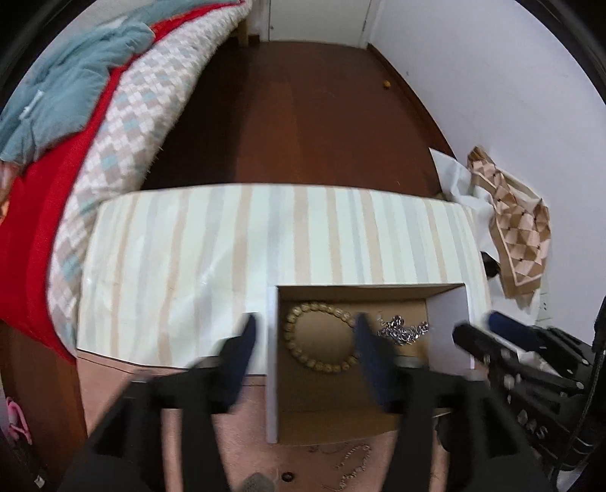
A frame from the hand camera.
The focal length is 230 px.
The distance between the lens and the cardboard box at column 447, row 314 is 199 mm.
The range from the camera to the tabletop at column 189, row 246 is 229 mm.
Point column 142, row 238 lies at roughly 225 mm from the camera.
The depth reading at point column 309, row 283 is 232 mm.
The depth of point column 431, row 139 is 991 mm.
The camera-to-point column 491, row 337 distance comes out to 109 mm.
